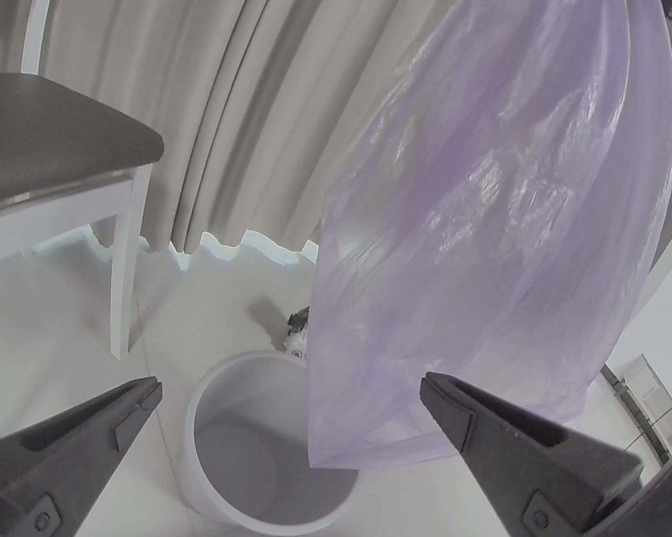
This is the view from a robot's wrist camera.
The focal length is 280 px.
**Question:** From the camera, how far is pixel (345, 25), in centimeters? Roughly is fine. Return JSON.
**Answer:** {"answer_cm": 57}

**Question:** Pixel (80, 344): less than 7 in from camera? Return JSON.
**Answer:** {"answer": false}

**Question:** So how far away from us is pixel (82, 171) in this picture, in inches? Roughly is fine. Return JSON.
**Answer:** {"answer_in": 7}

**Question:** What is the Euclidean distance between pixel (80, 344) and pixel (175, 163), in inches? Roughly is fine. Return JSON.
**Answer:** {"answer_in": 18}

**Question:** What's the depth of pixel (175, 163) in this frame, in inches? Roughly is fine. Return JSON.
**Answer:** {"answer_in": 22}

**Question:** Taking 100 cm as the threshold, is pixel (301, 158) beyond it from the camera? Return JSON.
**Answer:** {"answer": false}

